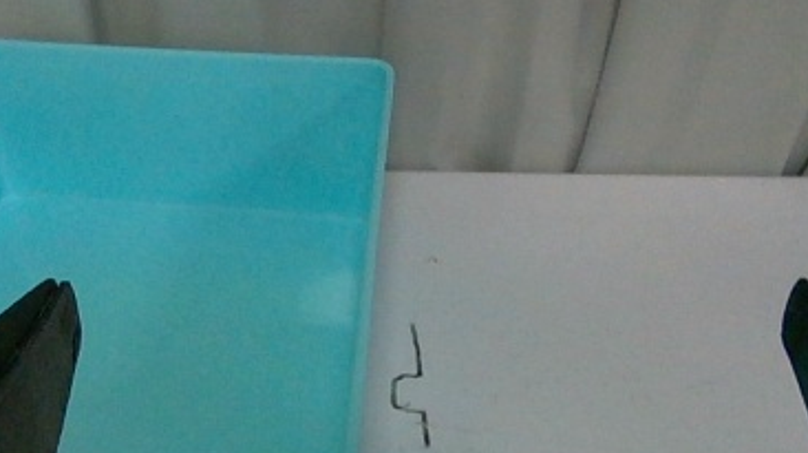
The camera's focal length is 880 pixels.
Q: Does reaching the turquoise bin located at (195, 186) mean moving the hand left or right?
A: left
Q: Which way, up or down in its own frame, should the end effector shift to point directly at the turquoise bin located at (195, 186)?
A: down
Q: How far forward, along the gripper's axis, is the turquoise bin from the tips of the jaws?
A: 338 mm
